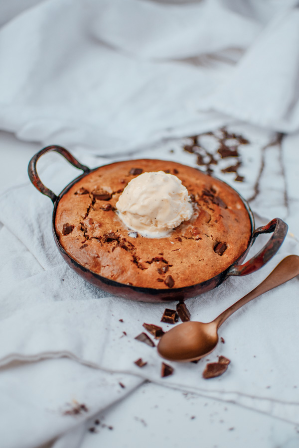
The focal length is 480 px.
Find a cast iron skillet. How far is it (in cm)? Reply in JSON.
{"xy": [157, 292], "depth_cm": 34.4}
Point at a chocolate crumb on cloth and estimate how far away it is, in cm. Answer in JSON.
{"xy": [216, 368], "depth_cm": 33.5}
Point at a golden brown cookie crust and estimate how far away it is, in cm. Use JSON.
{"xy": [152, 255], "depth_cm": 36.2}
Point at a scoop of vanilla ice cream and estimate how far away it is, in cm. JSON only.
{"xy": [154, 204], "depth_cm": 37.0}
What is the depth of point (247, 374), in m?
0.34
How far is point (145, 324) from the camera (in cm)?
36.0
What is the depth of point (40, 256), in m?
0.41
